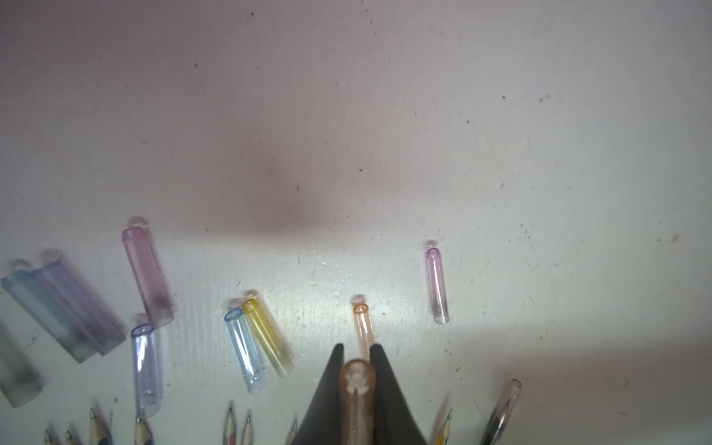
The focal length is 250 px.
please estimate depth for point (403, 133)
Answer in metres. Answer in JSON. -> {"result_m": 0.141}
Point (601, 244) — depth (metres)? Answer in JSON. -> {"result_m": 0.194}
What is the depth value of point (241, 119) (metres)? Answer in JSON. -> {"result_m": 0.122}
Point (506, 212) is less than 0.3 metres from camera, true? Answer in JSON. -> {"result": true}
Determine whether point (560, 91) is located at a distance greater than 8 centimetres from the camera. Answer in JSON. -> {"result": true}
